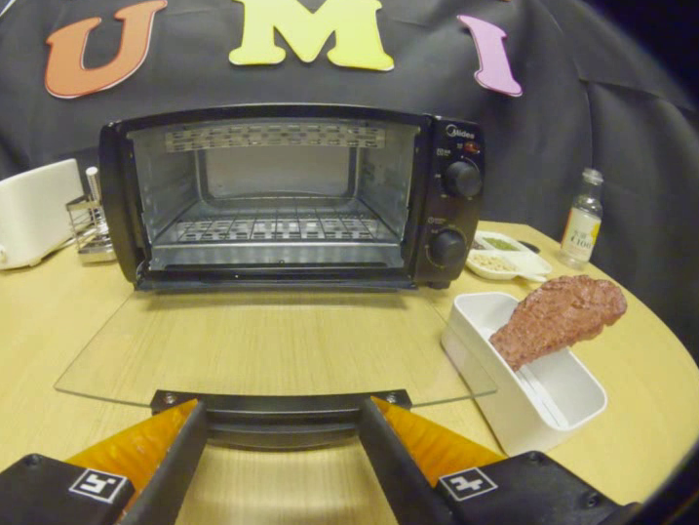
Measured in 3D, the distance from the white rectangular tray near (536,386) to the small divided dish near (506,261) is 0.25 m.
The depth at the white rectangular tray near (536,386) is 0.21 m.
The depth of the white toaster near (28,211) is 0.27 m.
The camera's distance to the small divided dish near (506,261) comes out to 0.42 m.
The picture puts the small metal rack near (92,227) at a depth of 0.34 m.
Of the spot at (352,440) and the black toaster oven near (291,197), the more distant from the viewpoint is the black toaster oven near (291,197).
